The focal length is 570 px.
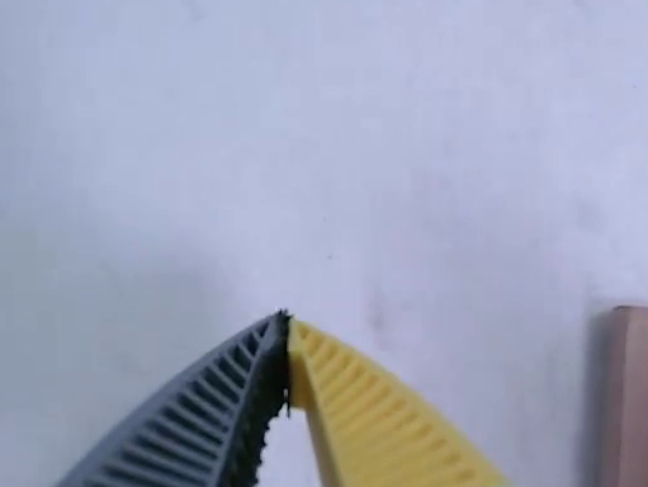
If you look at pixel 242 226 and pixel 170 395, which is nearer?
pixel 170 395

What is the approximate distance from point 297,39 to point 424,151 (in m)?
0.05

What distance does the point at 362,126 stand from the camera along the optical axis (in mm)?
172

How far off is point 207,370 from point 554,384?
102 millimetres

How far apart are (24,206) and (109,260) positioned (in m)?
0.03

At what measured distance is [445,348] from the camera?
0.16 metres

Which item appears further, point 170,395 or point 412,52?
point 412,52

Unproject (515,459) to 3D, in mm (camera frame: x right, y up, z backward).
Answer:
(52, -58, -157)

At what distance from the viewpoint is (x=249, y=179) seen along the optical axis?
16.9cm

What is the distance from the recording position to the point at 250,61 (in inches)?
6.88

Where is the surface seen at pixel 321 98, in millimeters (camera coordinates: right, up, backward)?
(-1, 44, -173)

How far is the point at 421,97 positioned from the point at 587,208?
0.06m

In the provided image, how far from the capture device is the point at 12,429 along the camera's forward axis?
0.517 feet

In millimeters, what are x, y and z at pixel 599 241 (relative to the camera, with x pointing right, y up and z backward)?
(79, 1, -167)

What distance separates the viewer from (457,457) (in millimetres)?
89

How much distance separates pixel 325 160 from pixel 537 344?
0.08 meters

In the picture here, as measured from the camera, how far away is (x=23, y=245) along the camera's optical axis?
16.5cm

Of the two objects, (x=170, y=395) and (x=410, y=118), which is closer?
(x=170, y=395)

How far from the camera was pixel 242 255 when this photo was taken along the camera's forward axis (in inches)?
6.51

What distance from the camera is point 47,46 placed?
0.17 m
